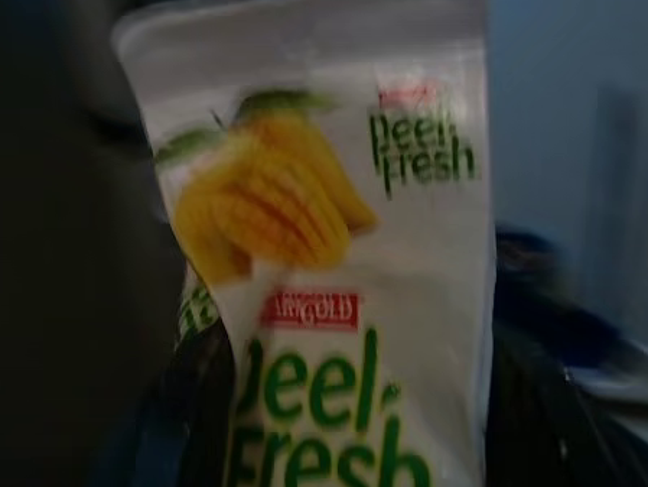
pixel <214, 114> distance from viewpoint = 10.9 cm.
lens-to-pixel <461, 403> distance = 8.8 cm.
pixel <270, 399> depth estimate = 9.7 cm.
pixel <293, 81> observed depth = 10.4 cm.
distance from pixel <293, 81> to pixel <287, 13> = 1.1 cm.
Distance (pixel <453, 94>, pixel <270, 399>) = 5.8 cm.
